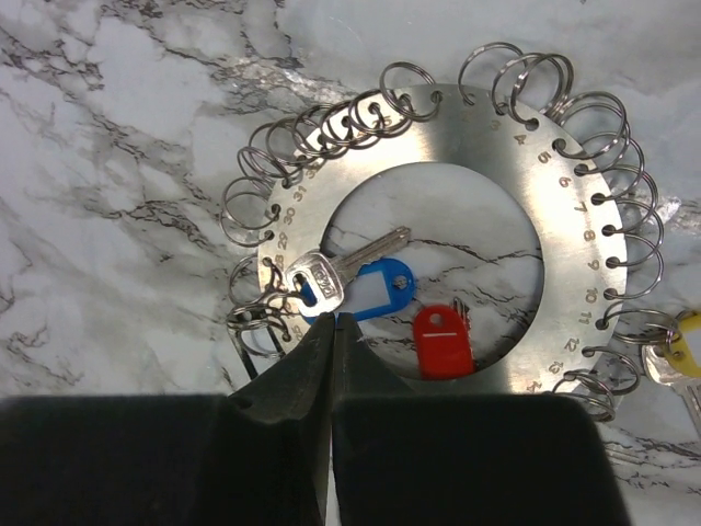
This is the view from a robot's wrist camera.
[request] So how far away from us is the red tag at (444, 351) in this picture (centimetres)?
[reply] 17.3
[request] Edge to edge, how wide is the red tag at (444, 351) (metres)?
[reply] 0.021
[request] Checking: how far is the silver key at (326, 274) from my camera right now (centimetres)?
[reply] 17.8
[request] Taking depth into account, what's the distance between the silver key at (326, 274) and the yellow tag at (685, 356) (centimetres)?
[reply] 13.5
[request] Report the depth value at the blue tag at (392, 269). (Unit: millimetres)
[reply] 173
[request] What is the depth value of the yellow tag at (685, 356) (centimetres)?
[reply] 15.2
